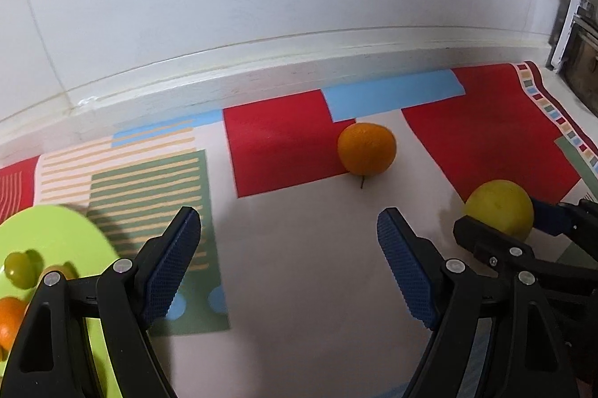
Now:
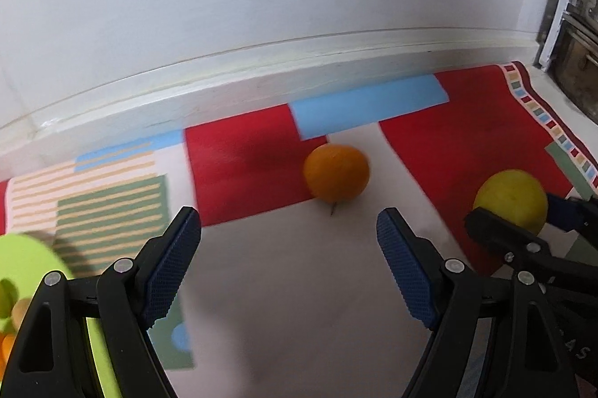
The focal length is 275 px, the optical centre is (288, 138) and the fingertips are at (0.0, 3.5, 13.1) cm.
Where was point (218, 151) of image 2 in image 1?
[256, 130]
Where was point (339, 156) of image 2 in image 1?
[368, 134]
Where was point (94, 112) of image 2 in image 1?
[133, 91]
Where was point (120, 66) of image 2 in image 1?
[162, 48]
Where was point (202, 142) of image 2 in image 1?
[240, 121]
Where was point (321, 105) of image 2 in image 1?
[351, 92]
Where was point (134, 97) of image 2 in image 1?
[174, 79]
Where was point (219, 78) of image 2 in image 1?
[257, 64]
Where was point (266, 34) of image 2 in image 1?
[301, 25]
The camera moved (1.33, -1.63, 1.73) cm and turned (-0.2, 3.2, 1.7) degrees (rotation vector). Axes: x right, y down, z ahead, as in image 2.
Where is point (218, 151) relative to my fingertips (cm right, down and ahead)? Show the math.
Match in image 1: (256, 130)
Lens distortion: too large to triangulate
Estimated depth ≈ 19.8 cm
Right of the camera = (x − centre x) × depth / focal length = (218 − 288) × 19.8 / 275 = -5.0 cm
Down from the camera = (y − centre y) × depth / focal length = (151 − 138) × 19.8 / 275 = 0.9 cm
Offset = (right, down, depth) − fingertips = (-5.0, 0.9, 19.8) − (0.0, 3.5, 13.1) = (-5.0, -2.6, 6.7) cm
If I closed now, would that point be between the fingertips? no
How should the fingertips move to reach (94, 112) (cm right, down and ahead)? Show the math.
Match in image 1: (133, 91)
Lens distortion: significant, but it mostly cancels in the depth
With the camera's turn undone = (133, 91) rotated by (0.2, -3.2, -1.7) degrees = (111, 93)
Disparity in y = 93 − 112 = -19 px
Pixels from centre = 93 − 138 = -45 px
Depth = (focal length × move down − pixels from centre × move ahead) / disparity = (275 × (-1.63) − (-45) × 1.73) / (-19) = (-448.25 − (-77.85)) / (-19) = -370.4 / (-19) = 19.5 cm
Right of the camera ≈ -16.9 cm
Down from the camera ≈ -2.2 cm
Offset = (right, down, depth) − fingertips = (-16.9, -2.2, 19.5) − (0.0, 3.5, 13.1) = (-16.9, -5.7, 6.4) cm
If I closed now, would that point be between the fingertips? no
